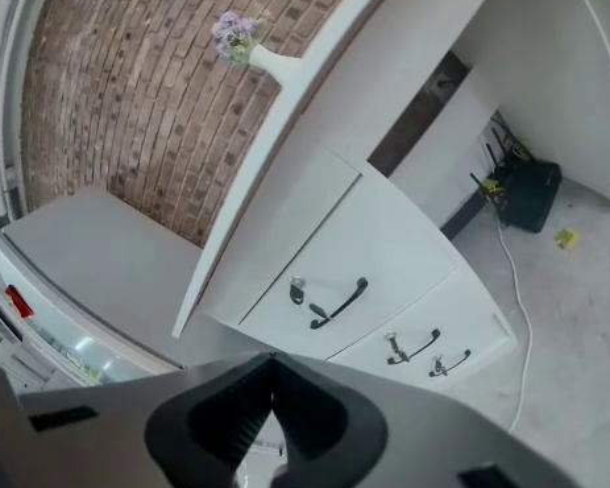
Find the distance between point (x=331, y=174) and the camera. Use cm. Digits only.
19.1
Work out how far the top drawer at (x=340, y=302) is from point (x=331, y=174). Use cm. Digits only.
17.0
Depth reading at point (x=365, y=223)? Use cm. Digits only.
21.5
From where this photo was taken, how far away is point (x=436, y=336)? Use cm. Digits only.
29.8
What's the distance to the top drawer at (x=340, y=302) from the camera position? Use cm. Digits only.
27.1
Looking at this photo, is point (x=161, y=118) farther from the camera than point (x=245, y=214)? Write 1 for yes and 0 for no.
1
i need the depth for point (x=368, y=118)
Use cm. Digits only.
16.9
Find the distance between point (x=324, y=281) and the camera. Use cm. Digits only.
25.4
